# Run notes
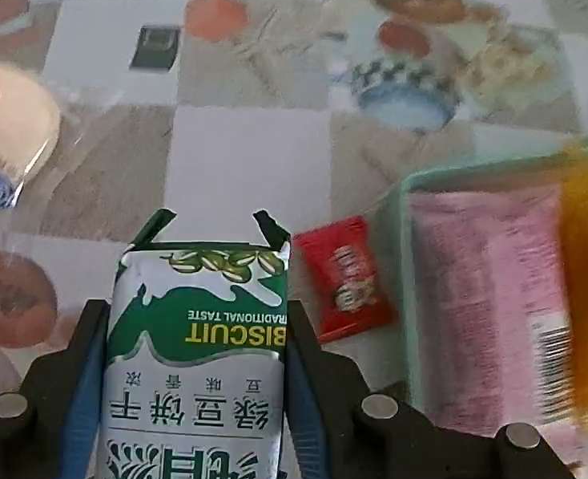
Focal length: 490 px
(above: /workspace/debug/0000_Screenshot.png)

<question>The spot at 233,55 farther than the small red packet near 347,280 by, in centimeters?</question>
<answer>3.2 cm.</answer>
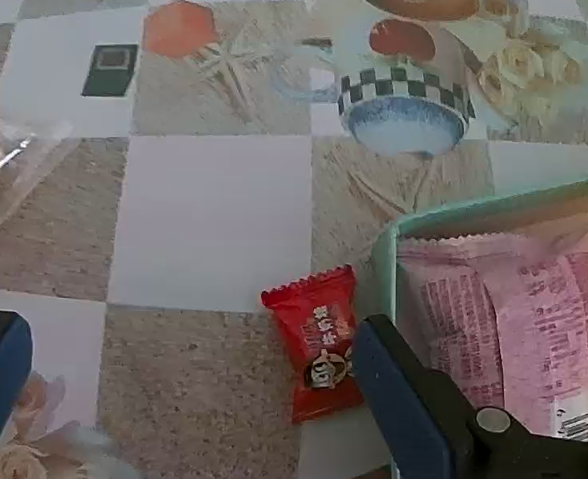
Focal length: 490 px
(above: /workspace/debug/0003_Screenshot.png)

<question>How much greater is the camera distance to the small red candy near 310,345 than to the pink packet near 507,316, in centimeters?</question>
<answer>2.6 cm.</answer>
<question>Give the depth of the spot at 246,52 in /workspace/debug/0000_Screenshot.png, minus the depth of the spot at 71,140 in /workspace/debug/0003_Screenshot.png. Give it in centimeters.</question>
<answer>3.9 cm.</answer>
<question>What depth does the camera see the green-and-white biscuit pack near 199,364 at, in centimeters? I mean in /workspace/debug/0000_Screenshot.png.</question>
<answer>9.9 cm.</answer>
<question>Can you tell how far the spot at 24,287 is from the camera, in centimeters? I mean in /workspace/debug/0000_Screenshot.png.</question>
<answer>17.7 cm.</answer>
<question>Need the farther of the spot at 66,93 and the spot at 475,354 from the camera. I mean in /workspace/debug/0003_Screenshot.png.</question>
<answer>The spot at 66,93.</answer>
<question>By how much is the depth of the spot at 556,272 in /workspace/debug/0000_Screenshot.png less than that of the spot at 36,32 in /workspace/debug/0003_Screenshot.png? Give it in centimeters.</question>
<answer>3.0 cm.</answer>
